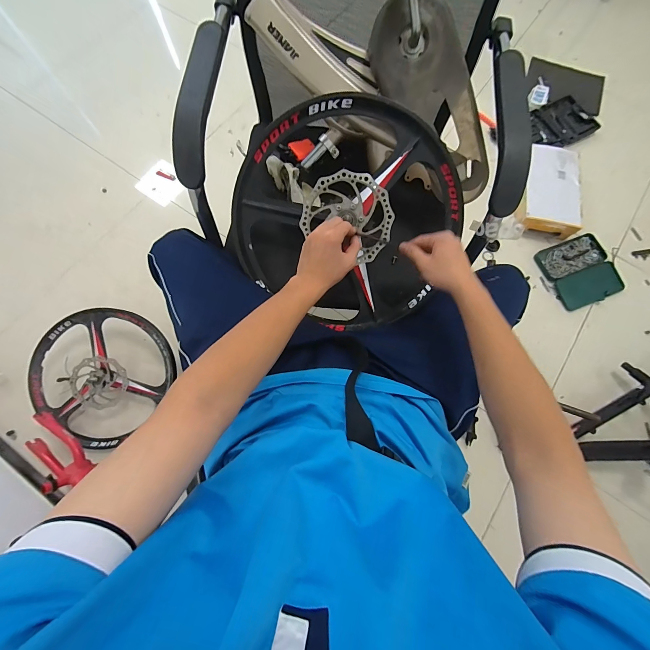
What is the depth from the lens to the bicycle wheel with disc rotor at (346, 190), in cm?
54.1
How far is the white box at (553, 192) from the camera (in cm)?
115.3
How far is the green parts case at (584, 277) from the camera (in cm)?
111.2
